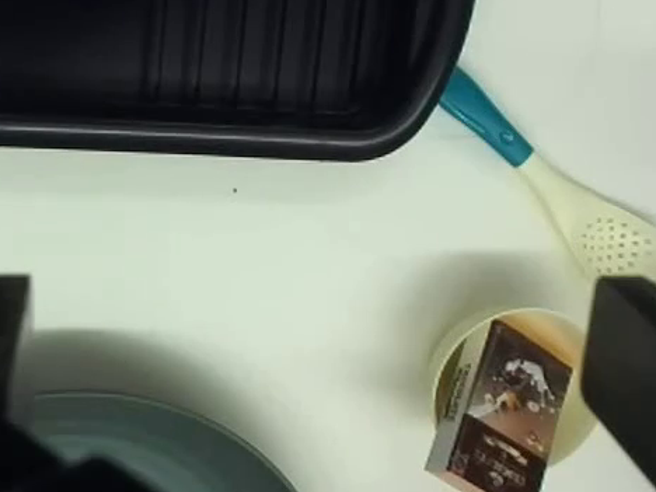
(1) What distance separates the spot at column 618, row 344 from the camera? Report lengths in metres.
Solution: 0.163 m.
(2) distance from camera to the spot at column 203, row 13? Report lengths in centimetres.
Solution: Somewhere near 43.9 cm.
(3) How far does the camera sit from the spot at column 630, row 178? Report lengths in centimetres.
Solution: I'd estimate 52.9 cm.
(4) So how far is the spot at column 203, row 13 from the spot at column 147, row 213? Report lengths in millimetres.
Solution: I'd say 94 mm.
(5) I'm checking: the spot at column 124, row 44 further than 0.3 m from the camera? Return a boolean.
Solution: True
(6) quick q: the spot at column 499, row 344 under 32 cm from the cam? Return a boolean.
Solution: False
